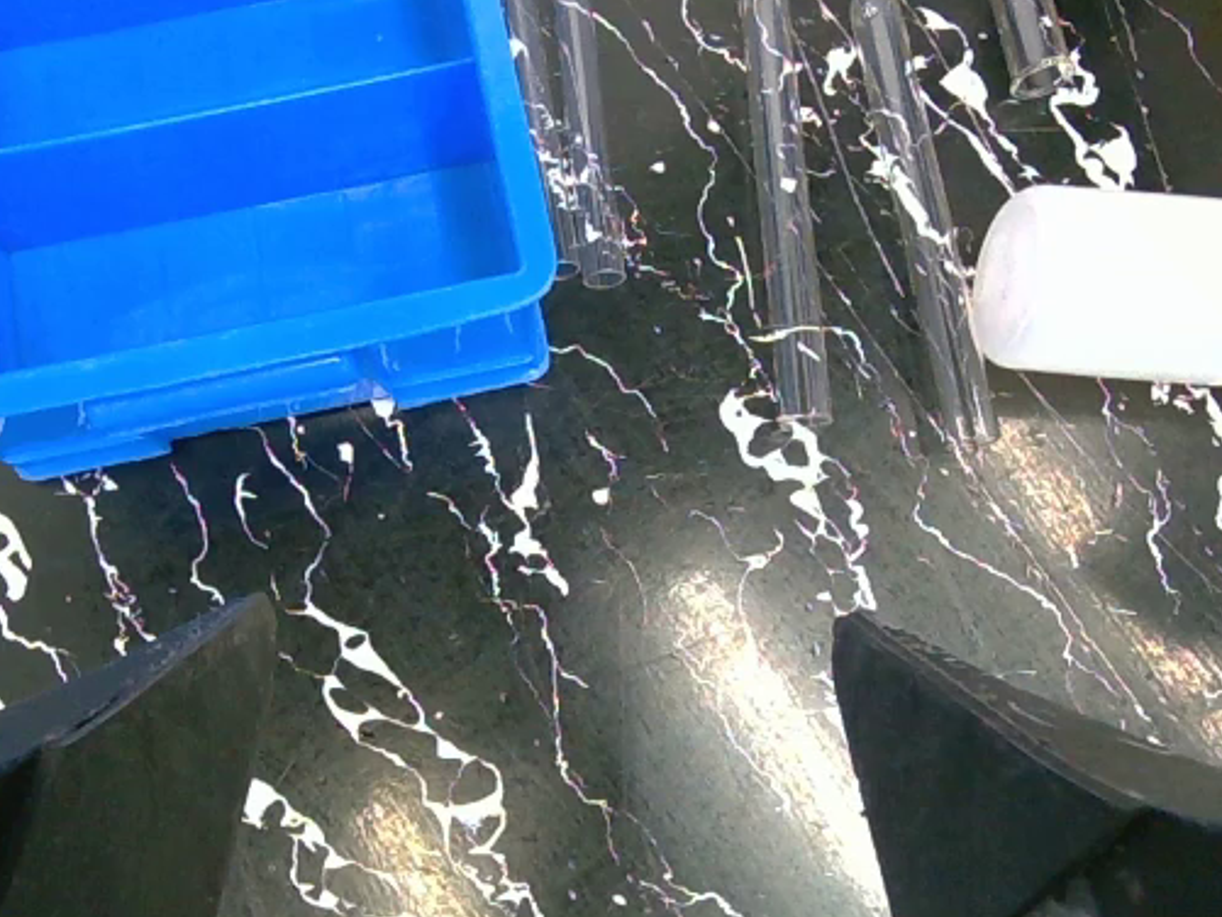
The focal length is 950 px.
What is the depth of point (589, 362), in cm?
33.9
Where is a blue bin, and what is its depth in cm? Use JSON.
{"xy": [164, 176], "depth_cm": 31.5}
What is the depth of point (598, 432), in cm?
33.5
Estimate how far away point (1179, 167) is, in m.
0.352
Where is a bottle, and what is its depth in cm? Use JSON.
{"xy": [1096, 281], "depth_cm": 29.0}
